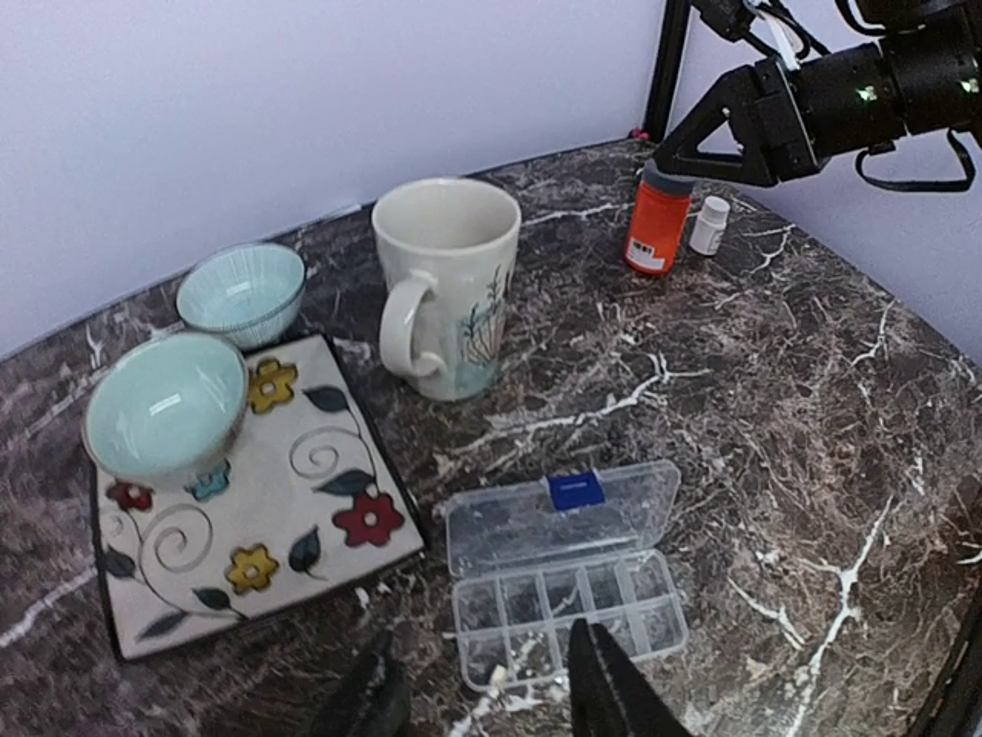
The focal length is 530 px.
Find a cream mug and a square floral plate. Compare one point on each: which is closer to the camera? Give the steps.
Cream mug: pixel (445, 231), depth ≈ 36.7 cm
Square floral plate: pixel (304, 510), depth ≈ 31.2 cm
Comparison: 31.2 < 36.7
Closer: square floral plate
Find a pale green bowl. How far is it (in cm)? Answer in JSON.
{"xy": [161, 423], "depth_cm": 31.5}
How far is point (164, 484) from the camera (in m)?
0.266
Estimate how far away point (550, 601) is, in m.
0.287
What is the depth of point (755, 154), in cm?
24.5
